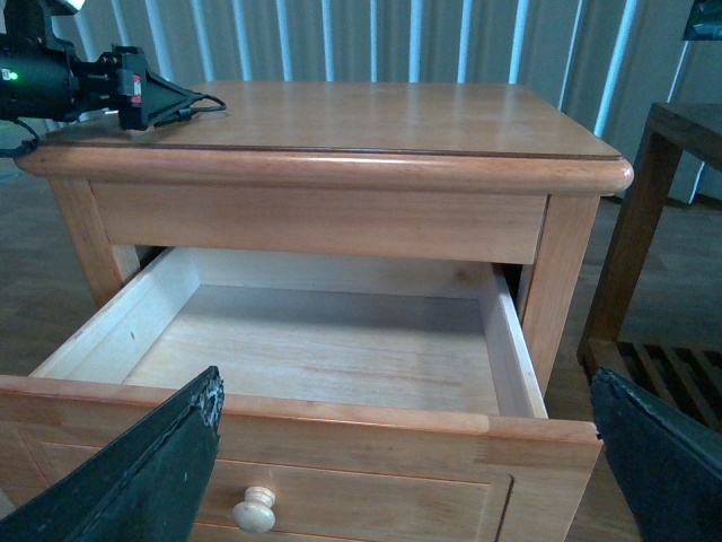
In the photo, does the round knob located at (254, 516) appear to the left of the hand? Yep
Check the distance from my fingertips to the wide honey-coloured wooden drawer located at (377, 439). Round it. 15 centimeters
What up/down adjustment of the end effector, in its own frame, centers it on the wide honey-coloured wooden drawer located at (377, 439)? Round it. Down by 12 centimeters
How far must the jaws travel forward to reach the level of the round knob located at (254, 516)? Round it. 8 centimeters
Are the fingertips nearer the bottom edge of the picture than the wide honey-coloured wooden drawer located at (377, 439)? Nope
